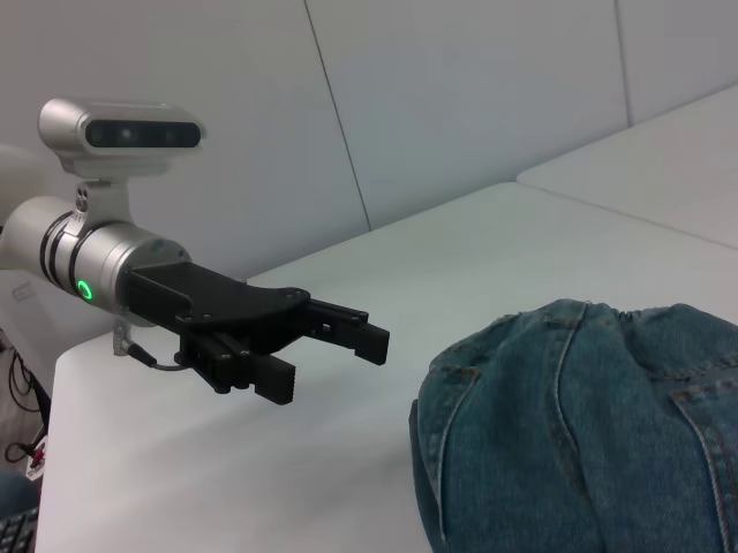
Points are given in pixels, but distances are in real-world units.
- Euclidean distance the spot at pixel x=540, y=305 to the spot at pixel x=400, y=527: 0.253 m
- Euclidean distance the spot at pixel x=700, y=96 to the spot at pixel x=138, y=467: 0.850 m
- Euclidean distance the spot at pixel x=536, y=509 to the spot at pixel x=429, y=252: 0.426 m
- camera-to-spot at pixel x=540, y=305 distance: 0.585 m
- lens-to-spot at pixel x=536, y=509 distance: 0.353 m
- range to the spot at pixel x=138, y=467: 0.526 m
